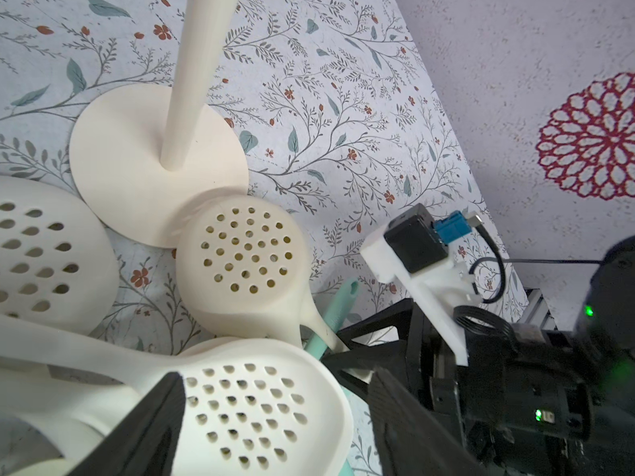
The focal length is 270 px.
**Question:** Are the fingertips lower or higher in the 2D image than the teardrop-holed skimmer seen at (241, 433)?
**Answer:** Higher.

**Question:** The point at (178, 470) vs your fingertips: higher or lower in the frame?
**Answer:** Lower.

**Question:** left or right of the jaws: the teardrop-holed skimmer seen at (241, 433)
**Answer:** Left!

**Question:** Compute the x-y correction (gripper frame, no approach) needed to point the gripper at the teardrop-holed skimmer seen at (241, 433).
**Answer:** 26 millimetres to the left, 91 millimetres down.

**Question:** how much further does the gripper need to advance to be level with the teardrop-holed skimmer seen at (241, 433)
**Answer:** Roughly 34 millimetres.

